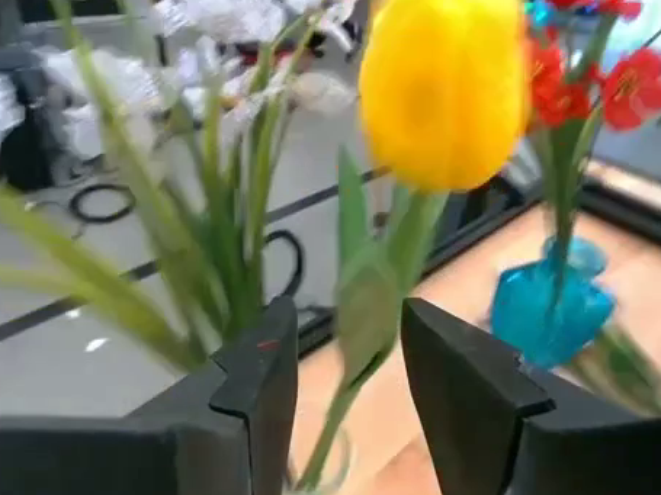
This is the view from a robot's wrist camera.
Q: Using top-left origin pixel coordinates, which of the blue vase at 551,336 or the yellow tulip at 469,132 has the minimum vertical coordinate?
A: the yellow tulip
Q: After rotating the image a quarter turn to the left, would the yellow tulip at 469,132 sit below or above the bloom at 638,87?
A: below
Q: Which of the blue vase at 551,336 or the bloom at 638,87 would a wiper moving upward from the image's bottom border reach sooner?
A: the blue vase
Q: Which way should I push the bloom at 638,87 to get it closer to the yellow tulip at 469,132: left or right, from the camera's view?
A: left
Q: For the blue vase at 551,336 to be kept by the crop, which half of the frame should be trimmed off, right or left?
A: left
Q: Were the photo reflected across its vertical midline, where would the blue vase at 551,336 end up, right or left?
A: left
